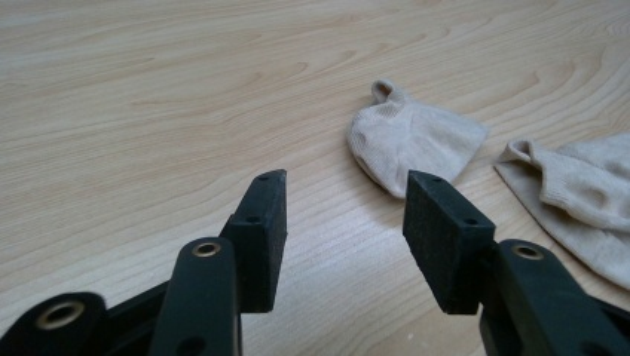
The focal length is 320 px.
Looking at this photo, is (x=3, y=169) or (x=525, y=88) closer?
(x=3, y=169)

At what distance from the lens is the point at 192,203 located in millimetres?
183

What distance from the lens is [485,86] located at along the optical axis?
27.2 cm

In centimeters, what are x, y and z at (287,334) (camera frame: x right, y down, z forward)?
(-1.2, 6.9, 14.2)

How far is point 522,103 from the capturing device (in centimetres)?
26.0

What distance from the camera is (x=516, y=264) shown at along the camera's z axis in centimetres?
6.2

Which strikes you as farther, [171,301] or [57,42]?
[57,42]

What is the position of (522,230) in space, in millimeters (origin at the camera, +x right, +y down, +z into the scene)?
(118, 30, 182)

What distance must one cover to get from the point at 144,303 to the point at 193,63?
25.0cm

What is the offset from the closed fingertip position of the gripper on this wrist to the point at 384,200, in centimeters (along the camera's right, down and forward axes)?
(3.1, 0.6, 7.7)

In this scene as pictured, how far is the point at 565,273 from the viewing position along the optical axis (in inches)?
2.36

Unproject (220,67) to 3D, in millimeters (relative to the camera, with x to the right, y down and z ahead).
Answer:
(-79, -93, 270)

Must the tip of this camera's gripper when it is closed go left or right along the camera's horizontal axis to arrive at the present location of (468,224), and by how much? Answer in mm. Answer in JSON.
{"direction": "right", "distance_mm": 25}

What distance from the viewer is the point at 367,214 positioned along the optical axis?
0.185 m

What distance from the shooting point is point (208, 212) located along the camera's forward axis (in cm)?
18.0

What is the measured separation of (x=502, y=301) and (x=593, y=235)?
0.531 feet

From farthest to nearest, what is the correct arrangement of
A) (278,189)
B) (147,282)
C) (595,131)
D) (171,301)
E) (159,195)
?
(595,131) → (159,195) → (147,282) → (278,189) → (171,301)

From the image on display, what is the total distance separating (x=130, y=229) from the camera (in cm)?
17.1

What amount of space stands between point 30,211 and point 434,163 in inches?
8.99

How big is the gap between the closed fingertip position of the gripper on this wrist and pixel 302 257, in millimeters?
64

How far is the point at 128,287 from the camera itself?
0.496 feet

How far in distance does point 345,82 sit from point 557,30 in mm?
265

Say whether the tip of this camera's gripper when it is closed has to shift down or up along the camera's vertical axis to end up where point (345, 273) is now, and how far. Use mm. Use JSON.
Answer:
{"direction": "down", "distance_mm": 40}

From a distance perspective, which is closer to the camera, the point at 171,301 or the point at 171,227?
the point at 171,301

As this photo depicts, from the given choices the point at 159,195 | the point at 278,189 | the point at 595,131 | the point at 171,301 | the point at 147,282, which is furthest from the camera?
the point at 595,131

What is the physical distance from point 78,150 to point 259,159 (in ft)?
0.377

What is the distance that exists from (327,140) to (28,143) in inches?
7.57
